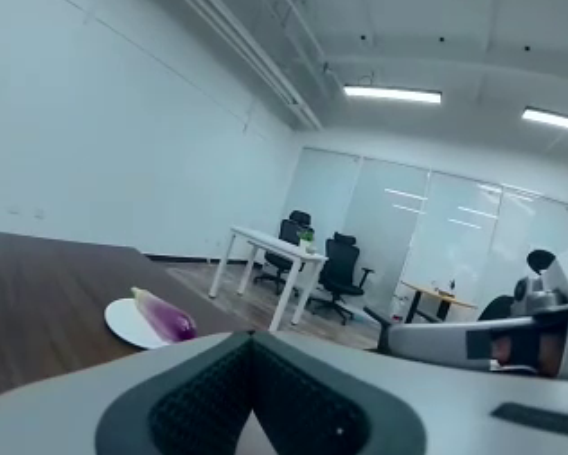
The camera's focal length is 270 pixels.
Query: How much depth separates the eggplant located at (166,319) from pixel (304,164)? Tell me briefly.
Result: Close to 4.32 m.
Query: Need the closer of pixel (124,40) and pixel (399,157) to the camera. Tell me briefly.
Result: Pixel (124,40), by the look of it.
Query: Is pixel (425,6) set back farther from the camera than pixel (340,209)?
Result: No.
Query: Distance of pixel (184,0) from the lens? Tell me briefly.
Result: Maybe 2.35 m.
